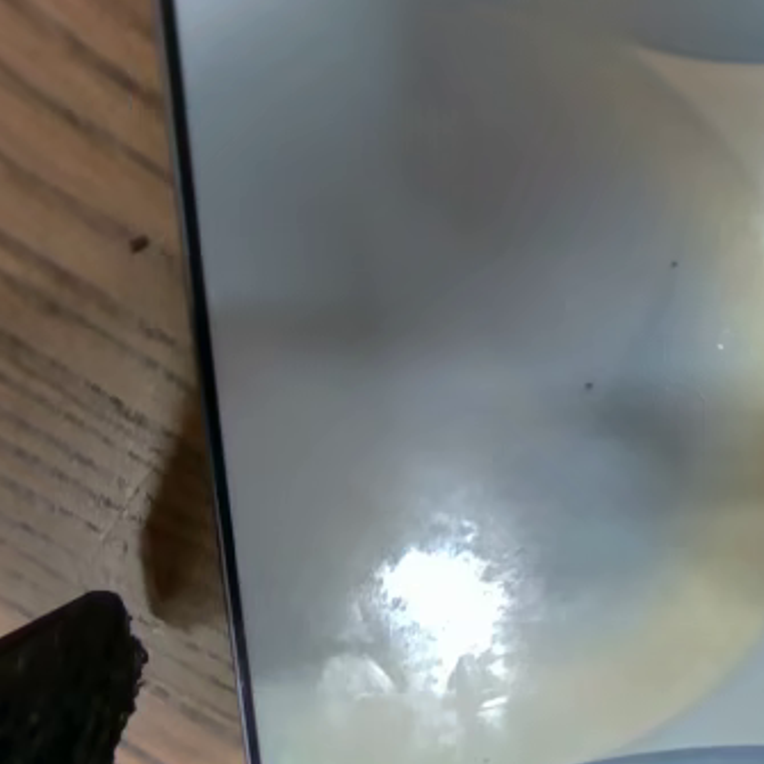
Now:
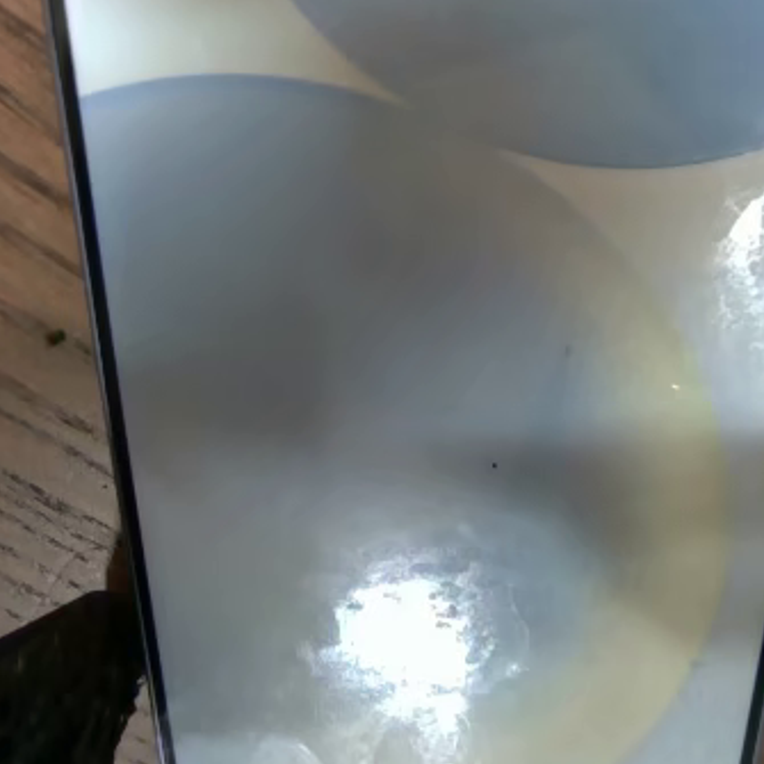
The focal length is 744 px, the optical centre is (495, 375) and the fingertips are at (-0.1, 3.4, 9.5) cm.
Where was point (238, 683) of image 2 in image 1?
[313, 598]
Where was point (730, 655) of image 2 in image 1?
out of view
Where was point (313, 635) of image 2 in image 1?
[390, 556]
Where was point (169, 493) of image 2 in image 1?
[250, 408]
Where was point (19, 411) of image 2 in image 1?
[101, 321]
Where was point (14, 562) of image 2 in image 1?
[94, 474]
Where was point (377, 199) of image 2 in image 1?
[477, 101]
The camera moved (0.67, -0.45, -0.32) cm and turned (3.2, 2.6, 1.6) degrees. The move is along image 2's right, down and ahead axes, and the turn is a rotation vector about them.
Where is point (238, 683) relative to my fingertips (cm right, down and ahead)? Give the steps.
Same point in image 1: (313, 598)
Lens distortion: small
Without the rotation = (313, 598) rotated by (-3.2, -2.6, -1.6) degrees = (280, 653)
Parallax in x = 280 - 238 = 42 px
Pixels from centre = 280 - 495 = -215 px
Depth = (focal length * move right - pixels from centre * move ahead) / parallax = (744 * 0.67 - (-215) * (-0.32)) / 42 = (498.48 - 68.8) / 42 = 429.68 / 42 = 10.2 cm
Right of the camera = (x - centre x) * depth / focal length = (238 - 495) * 10.2 / 744 = -3.5 cm
Down from the camera = (y - centre y) * depth / focal length = (683 - 375) * 10.2 / 744 = 4.2 cm
From the fingertips = (right, down, depth) - fingertips = (-3.5, 4.2, 10.2) - (-0.1, 3.4, 9.5) = (-3.4, 0.8, 0.7) cm
Would the fingertips close on that exact spot? maybe
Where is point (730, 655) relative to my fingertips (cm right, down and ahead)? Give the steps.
Same point in image 1: out of view, so can't triangulate
Estimated depth ≈ 9.6 cm
Right of the camera = (x - centre x) * depth / focal length = (730 - 495) * 9.6 / 744 = 3.0 cm
Down from the camera = (y - centre y) * depth / focal length = (655 - 375) * 9.6 / 744 = 3.6 cm
From the fingertips = (right, down, depth) - fingertips = (3.0, 3.6, 9.6) - (-0.1, 3.4, 9.5) = (3.1, 0.2, 0.1) cm
Would the fingertips close on that exact spot? maybe
